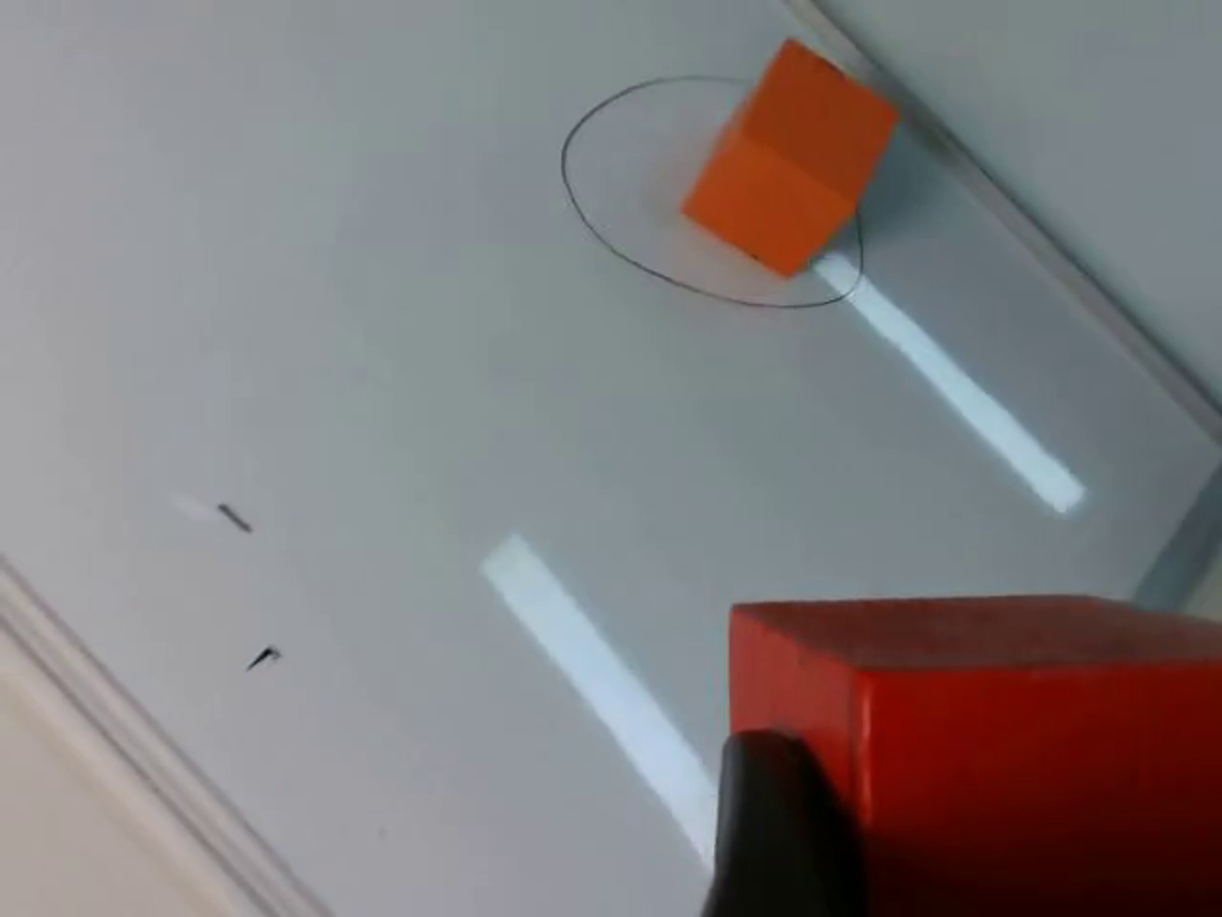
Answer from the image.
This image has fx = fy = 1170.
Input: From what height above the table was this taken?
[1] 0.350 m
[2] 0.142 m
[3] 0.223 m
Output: [1]
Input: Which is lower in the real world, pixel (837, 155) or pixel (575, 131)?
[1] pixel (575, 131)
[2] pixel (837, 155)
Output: [1]
